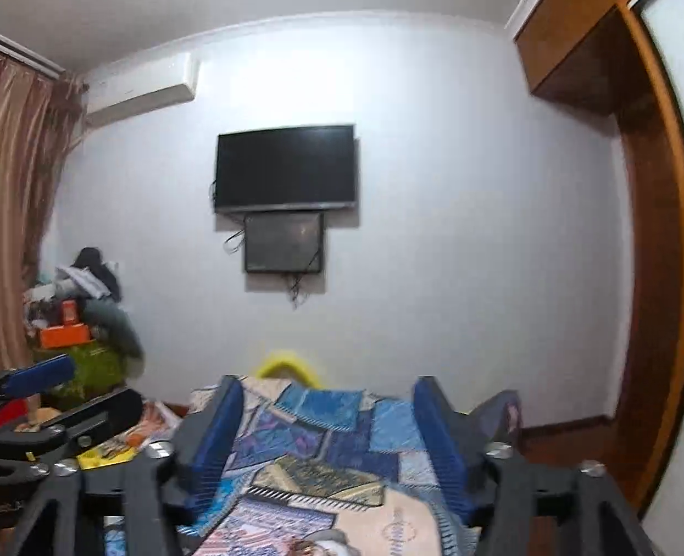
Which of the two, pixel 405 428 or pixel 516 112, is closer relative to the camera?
pixel 405 428

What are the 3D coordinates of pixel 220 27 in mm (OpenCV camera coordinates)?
(-766, -1679, 1686)

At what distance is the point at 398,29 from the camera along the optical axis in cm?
163.8

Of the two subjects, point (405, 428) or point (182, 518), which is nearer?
point (182, 518)

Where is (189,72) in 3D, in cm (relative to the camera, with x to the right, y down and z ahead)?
(-88.0, -124.2, 160.6)

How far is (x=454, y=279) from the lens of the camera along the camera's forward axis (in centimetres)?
165.9

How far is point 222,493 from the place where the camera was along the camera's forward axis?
1.585ft

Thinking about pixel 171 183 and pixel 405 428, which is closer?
pixel 405 428

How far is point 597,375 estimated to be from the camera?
5.354ft

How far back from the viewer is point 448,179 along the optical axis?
165.0 cm

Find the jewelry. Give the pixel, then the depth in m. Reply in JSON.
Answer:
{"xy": [315, 550], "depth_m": 0.352}

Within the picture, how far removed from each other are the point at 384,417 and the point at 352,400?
0.492ft

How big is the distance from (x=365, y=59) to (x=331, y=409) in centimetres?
179.2

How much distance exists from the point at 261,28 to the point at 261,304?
1718mm

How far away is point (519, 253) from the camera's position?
64.55 inches

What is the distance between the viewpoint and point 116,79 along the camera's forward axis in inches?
62.77

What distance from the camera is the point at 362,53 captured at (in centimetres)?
165.4

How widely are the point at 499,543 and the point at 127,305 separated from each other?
214.9 cm
